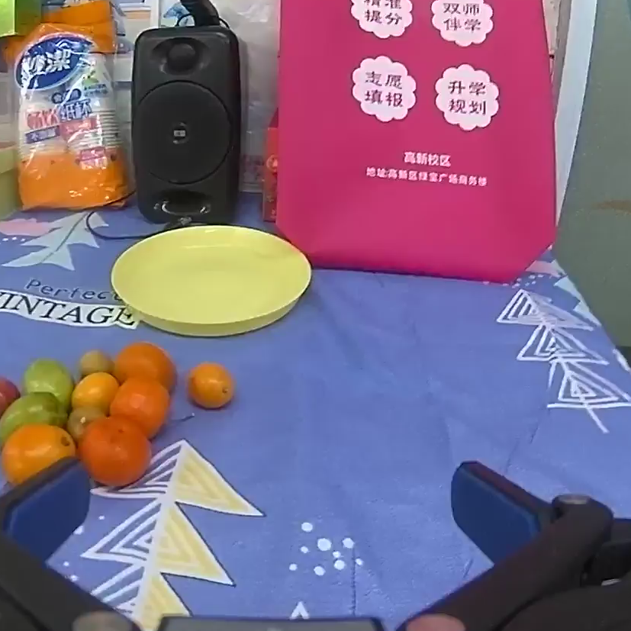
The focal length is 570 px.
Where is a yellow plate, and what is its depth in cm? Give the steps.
Location: (200, 278)
Edge pixels: (111, 281), (310, 281)
Apparent span = 310 − 111 = 199 px
True span ≈ 18.3 cm
Depth = focal length × true span / apparent span = 570 × 18.3 / 199 = 52.4 cm
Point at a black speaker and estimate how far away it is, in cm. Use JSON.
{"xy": [187, 68], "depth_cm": 59.0}
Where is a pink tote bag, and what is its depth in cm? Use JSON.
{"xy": [416, 133], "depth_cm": 55.5}
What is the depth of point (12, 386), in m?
0.367
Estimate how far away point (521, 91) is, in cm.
53.5
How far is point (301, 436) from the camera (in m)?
0.363
